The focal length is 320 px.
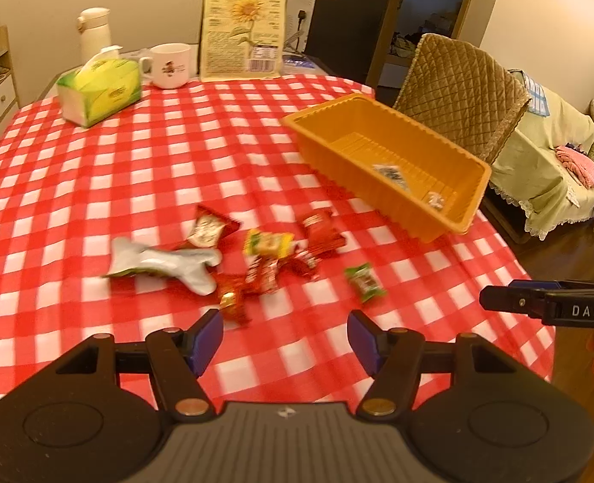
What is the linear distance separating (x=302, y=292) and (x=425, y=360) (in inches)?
8.55

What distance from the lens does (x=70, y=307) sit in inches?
9.36

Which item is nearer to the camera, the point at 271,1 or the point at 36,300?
the point at 36,300

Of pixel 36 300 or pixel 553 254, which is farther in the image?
pixel 553 254

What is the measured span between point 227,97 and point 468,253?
499mm

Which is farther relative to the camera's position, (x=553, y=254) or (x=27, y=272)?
(x=553, y=254)

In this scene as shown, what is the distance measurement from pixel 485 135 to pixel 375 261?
0.71m

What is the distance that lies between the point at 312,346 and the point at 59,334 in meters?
0.23

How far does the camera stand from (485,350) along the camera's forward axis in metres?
0.08

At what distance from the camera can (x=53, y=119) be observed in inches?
17.25

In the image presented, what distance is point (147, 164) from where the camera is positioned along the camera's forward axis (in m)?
0.39

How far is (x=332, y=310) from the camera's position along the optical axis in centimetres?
29.6

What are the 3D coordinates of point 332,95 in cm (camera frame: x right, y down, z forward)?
(8.2, -32.9, 66.3)

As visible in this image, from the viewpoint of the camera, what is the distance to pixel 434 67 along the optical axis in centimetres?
86.5

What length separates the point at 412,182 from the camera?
473 millimetres

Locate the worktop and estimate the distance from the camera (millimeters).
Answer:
(81, 190), 335 millimeters

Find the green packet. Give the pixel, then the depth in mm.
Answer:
(363, 282), 312 mm

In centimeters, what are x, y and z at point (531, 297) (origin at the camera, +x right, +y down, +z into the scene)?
(16.6, 4.0, 17.8)

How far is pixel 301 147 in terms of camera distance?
432 mm
